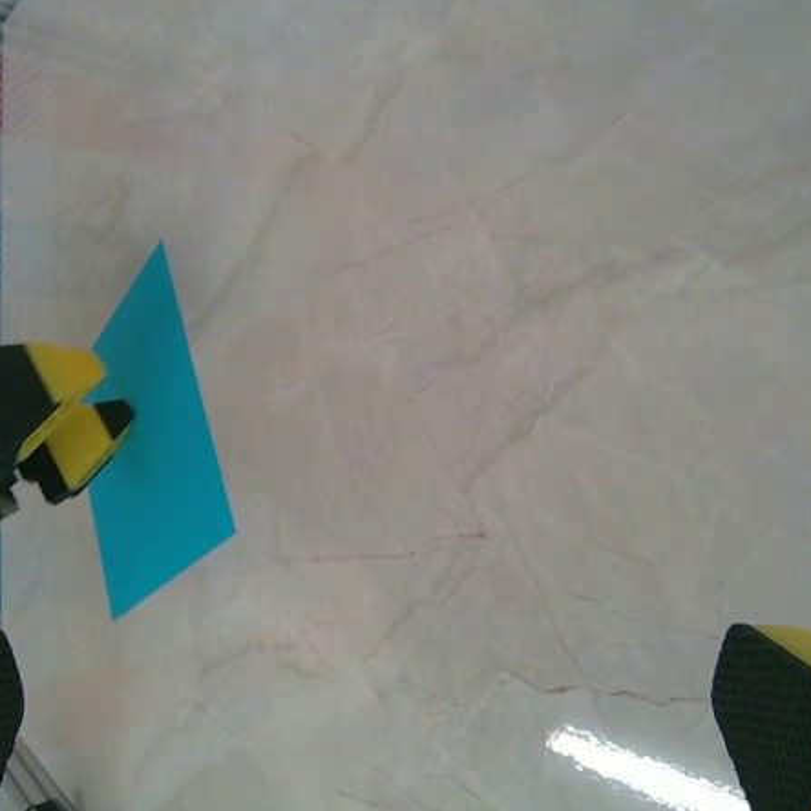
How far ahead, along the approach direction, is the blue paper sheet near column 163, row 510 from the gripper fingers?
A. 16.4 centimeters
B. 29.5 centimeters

B

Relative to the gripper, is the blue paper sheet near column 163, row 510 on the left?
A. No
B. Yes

B

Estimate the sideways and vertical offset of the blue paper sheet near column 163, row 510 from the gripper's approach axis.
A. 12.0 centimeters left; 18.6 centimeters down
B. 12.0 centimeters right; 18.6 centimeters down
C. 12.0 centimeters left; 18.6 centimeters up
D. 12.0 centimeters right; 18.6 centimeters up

A

